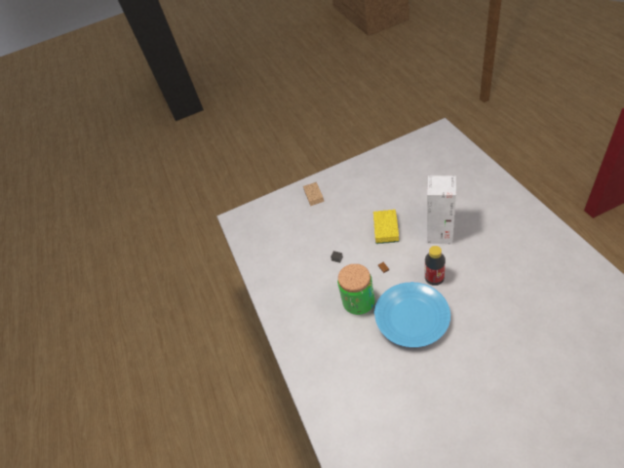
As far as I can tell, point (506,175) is 146 cm from the camera.
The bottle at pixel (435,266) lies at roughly 119 cm from the camera.
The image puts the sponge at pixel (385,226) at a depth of 137 cm.
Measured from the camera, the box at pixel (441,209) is 123 cm away.
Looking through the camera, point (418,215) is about 142 cm away.
